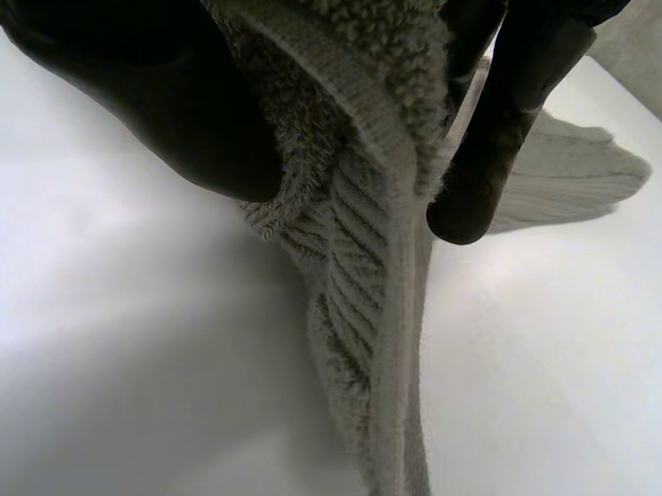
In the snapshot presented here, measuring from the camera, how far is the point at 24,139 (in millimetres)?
220

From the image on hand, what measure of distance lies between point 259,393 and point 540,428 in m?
0.169

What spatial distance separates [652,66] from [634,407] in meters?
0.504

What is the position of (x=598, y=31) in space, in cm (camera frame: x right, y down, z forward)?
(38.3, -31.0, 60.3)

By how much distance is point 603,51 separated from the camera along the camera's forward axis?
60.5 centimetres

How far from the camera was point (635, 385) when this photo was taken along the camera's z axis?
0.298m

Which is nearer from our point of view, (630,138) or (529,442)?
(529,442)

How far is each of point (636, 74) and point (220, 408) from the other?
688 mm

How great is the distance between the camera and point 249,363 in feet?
0.660

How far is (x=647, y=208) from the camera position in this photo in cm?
42.5

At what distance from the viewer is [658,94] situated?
0.571m

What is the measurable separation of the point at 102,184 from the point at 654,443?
0.367 meters

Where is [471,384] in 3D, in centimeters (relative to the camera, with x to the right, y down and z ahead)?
(8.2, 8.0, 25.0)

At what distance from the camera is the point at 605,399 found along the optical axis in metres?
0.281

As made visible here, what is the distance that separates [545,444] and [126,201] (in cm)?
26.9

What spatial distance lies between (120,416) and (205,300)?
0.062 m

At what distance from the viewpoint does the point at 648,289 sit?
0.361 m

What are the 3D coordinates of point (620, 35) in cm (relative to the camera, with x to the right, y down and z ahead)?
(40.2, -29.6, 58.6)

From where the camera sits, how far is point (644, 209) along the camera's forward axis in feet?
1.381
